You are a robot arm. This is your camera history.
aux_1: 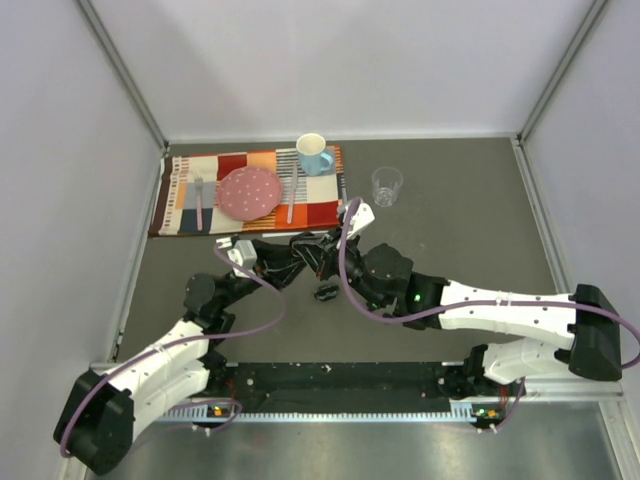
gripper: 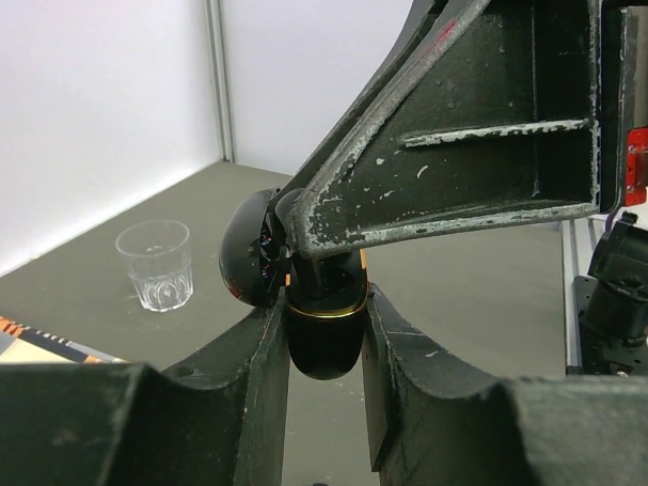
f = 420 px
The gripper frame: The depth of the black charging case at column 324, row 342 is 0.116 meters.
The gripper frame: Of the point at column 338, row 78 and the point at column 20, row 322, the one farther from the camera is the point at column 338, row 78.
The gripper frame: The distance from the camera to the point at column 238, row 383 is 0.066 meters.
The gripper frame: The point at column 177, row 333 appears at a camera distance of 0.484 meters.
